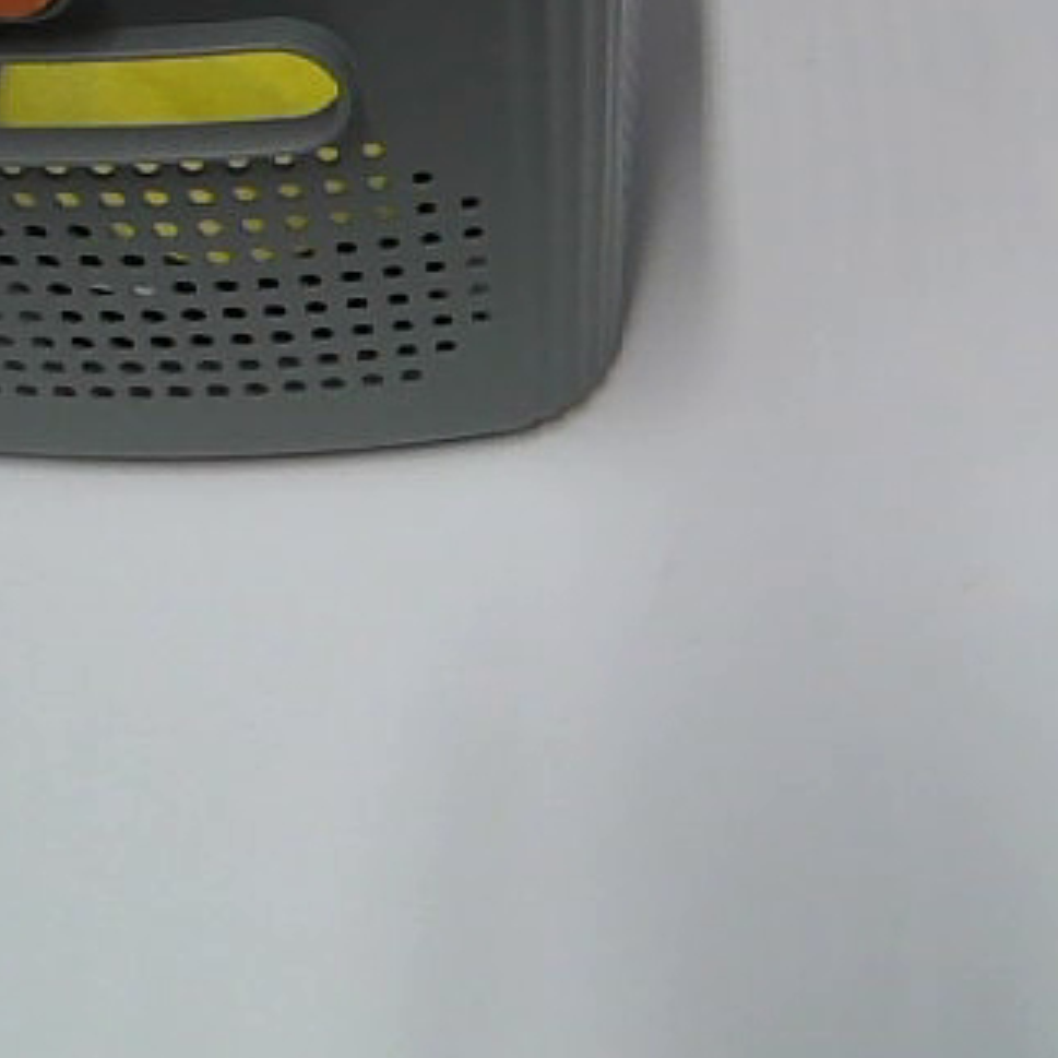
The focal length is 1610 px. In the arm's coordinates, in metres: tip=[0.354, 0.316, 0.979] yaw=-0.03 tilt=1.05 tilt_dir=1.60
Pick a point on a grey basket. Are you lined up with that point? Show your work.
Grey basket: pixel (214, 293)
Going straight down, the gripper lands: below the picture
Gap right in the picture ≈ -0.086 m
Gap up in the picture ≈ 0.195 m
Picture right, in the arm's axes = (cos(yaw), sin(yaw)) = (cos(-0.03), sin(-0.03)) = (1.000, -0.030)
Picture up, in the arm's axes = (-sin(yaw), cos(yaw)) = (0.030, 1.000)
Move = gap right * picture right + gap up * picture up = -0.086 * (1.000, -0.030) + 0.195 * (0.030, 1.000) = (-0.080, 0.198) m
Target = tip + move = (0.354, 0.316) + (-0.080, 0.198) = (0.274, 0.514) m
Distance to move = sqrt((-0.080)^2 + 0.198^2) = 0.214 m
Lined up (within 0.02 m)? 0.214 >= 0.02, so no
